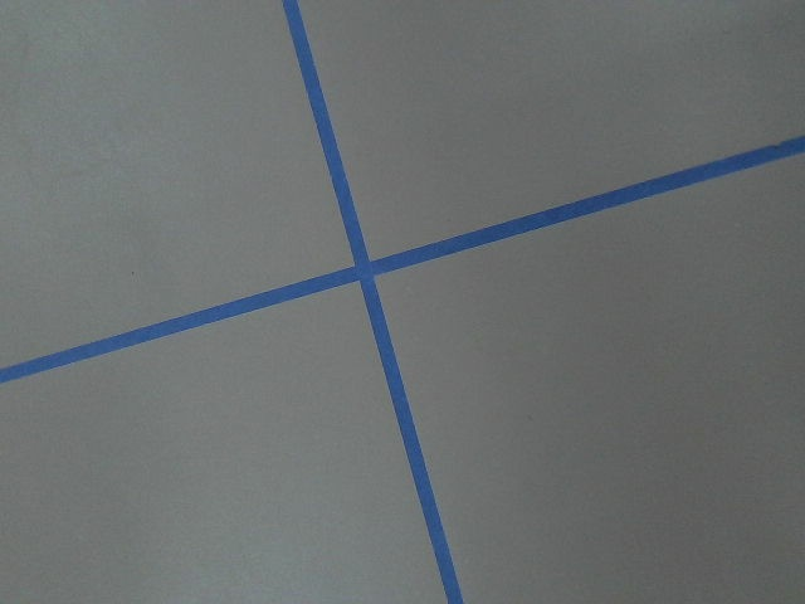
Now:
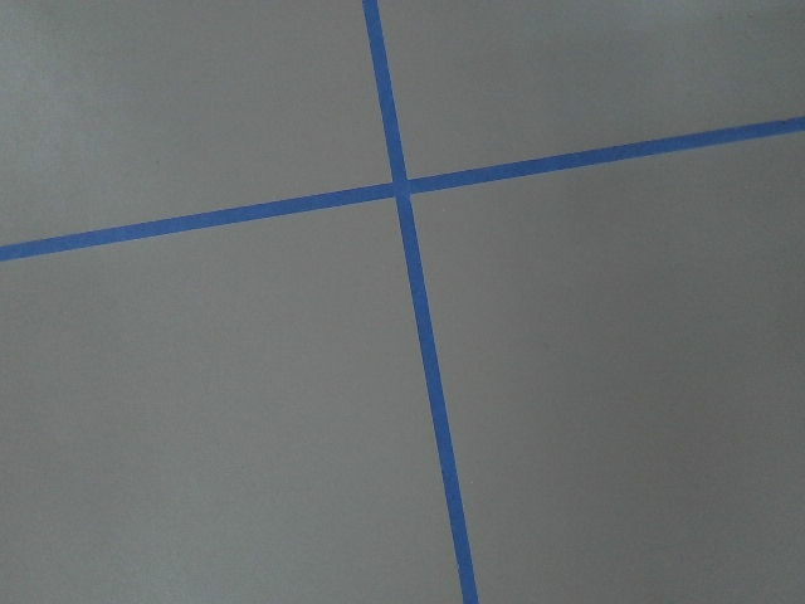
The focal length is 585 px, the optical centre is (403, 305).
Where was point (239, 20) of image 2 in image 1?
[189, 123]
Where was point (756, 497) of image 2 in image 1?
[776, 560]
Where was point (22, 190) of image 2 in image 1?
[17, 313]
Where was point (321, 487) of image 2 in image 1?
[319, 573]
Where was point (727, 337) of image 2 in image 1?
[728, 392]
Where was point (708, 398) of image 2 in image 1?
[712, 458]
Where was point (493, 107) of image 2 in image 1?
[449, 175]
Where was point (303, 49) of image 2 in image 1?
[253, 143]
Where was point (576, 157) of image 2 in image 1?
[542, 217]
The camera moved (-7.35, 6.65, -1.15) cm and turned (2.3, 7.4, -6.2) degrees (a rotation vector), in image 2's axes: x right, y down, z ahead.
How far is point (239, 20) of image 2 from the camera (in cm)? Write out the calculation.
In image 1: (189, 123)
Lens distortion: small
With the camera's turn undone = (189, 123) rotated by (-2.3, -7.4, 6.2) degrees = (123, 112)
Disparity in x = 123 - 239 = -116 px
Pixels from centre = 123 - 403 = -280 px
Depth = (focal length · move right - pixels from centre · move ahead) / disparity = (585 · (-7.35) - (-280) · (-1.15)) / (-116) = (-4299.75 - 322) / (-116) = -4621.75 / (-116) = 39.8 cm
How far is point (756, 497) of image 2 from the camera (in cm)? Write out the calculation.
In image 1: (776, 560)
Lens distortion: small
With the camera's turn undone = (776, 560) rotated by (-2.3, -7.4, 6.2) degrees = (655, 604)
Disparity in y = 604 - 497 = 107 px
Pixels from centre = 604 - 305 = 299 px
Depth = (focal length · move down - pixels from centre · move ahead) / disparity = (585 · 6.65 - 299 · (-1.15)) / 107 = (3890.25 - (-343.85)) / 107 = 4234.1 / 107 = 39.6 cm
